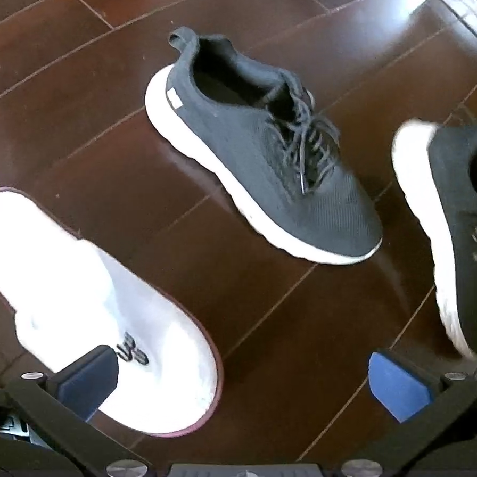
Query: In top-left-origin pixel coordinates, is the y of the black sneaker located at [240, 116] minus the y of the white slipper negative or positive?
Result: negative
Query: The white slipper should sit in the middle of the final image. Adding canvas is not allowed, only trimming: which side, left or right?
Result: right
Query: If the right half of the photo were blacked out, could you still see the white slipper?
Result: yes
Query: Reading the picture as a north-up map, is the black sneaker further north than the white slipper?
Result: yes
